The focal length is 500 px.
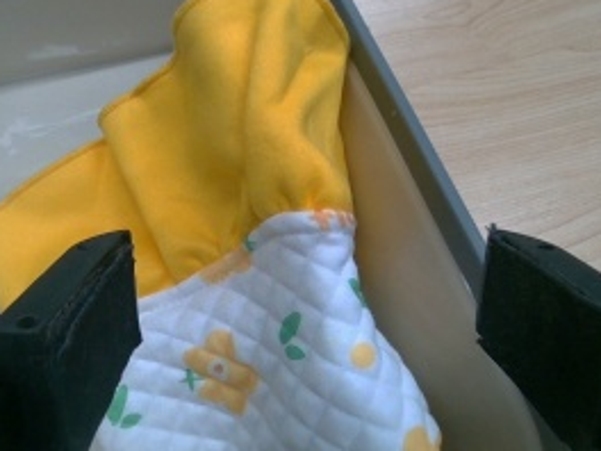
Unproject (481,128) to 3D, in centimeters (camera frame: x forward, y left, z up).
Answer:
(28.4, -9.9, 5.4)

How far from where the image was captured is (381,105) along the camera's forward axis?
172mm

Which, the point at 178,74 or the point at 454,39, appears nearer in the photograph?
the point at 178,74

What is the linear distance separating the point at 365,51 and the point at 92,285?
5.24 inches

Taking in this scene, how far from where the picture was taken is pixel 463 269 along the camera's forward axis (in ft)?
0.498

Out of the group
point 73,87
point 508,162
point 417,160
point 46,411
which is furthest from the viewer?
point 508,162

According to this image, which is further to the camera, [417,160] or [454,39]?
[454,39]

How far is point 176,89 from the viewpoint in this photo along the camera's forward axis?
0.578 feet

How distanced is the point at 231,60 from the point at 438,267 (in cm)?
9.1

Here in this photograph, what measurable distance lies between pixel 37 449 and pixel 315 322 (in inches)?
3.25

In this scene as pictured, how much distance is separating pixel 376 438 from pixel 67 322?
0.312ft

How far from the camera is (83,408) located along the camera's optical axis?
0.231 feet

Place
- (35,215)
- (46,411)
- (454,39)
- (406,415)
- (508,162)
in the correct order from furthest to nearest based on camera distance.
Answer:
(454,39) → (508,162) → (35,215) → (406,415) → (46,411)

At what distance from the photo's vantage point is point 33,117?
238 mm

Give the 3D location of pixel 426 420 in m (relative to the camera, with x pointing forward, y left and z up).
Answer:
(0.143, -0.036, -0.056)

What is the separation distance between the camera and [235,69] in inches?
5.80

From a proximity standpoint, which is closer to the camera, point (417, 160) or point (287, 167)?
point (287, 167)

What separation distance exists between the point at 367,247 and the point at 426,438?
0.072 m

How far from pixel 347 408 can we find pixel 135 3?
0.687ft

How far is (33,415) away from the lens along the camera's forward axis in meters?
0.063

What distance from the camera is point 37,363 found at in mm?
62

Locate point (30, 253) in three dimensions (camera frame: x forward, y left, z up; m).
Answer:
(0.182, 0.104, -0.011)

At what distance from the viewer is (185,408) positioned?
0.562ft
